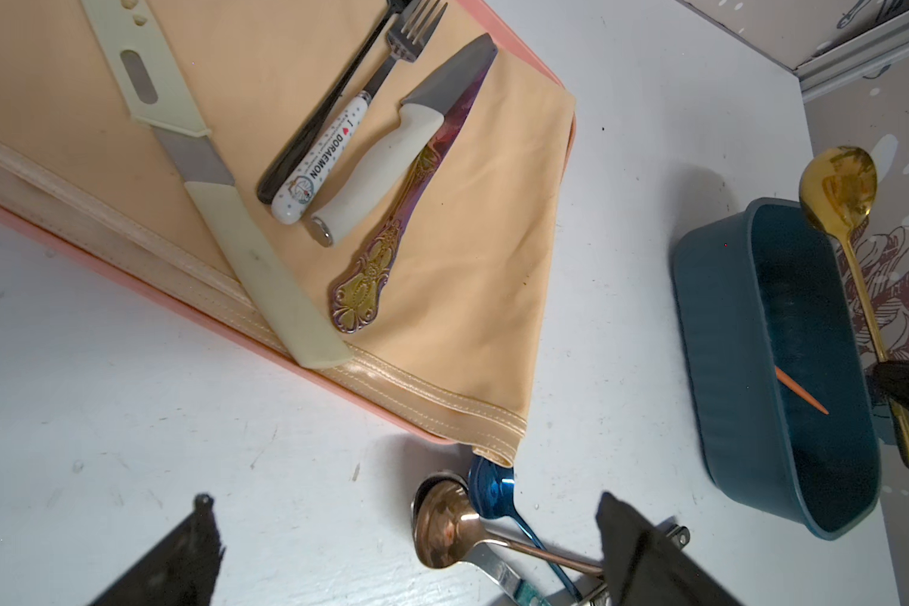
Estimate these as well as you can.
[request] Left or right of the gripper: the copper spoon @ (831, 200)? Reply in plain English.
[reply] Going by the photo, right.
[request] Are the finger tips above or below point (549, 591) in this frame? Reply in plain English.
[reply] The finger tips appear above point (549, 591) in the frame.
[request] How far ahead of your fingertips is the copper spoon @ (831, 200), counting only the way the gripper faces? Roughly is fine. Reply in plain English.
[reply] 24 cm along the approach axis.
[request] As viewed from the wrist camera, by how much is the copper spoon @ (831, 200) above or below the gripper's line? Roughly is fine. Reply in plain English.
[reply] That's 1 cm up, gripper frame.
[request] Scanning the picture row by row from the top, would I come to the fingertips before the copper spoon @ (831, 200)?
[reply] No.
